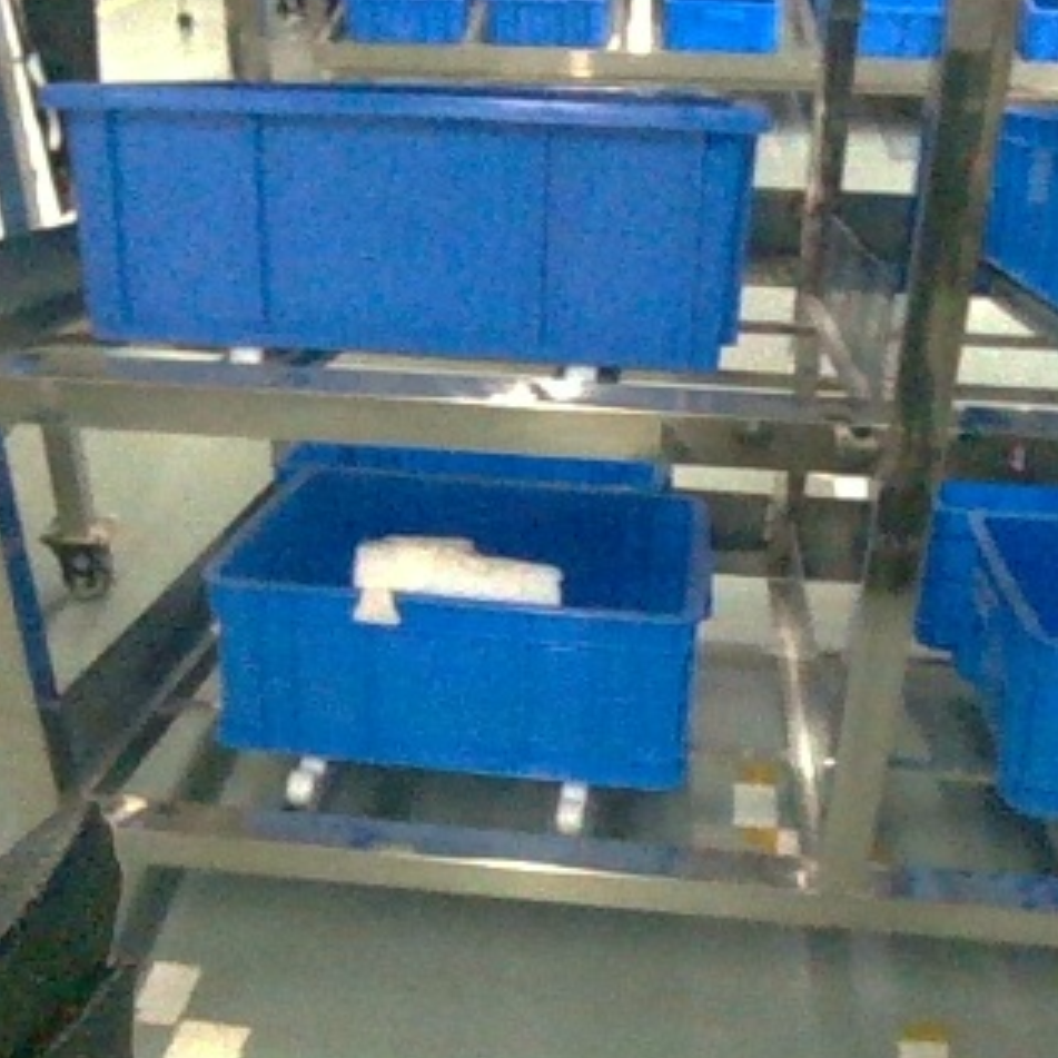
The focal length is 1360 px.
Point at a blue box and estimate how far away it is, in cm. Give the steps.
Position in the image: (488, 689)
Edges: (212, 599), (694, 645)
Size in the image = √((694 − 212)² + (645 − 599)²) = 484 px
Real size ≈ 40.2 cm
Distance = focal length × real size ÷ size in the image = 1360 × 40.2 ÷ 484 = 113.0 cm
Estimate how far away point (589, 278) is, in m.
0.888
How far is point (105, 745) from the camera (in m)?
1.205
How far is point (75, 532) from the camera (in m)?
1.765
